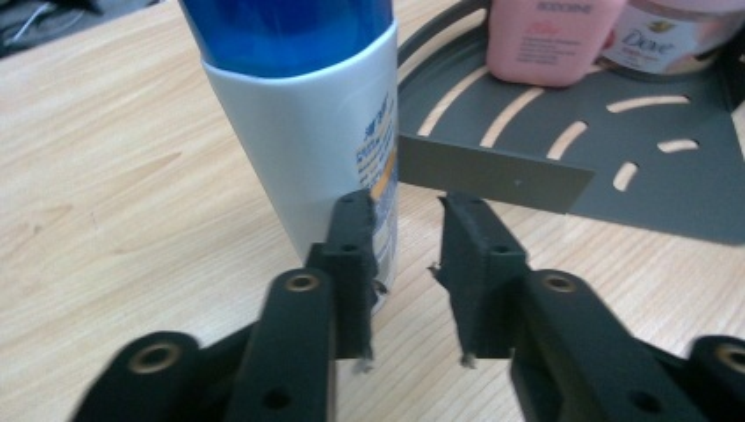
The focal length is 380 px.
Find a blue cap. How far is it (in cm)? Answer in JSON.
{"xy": [296, 36], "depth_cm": 8.1}
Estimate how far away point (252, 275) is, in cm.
20.7
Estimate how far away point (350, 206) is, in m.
0.095
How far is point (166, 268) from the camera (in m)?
0.212
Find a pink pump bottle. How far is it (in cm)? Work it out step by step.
Location: (552, 39)
Edges: (489, 43), (605, 43)
Span in the image = 605 - 489 = 116 px
Physical span ≈ 6.9 cm
Depth = focal length × physical span / span in the image = 380 × 6.9 / 116 = 22.6 cm
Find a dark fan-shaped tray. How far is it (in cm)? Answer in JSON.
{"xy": [668, 196], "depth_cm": 21.7}
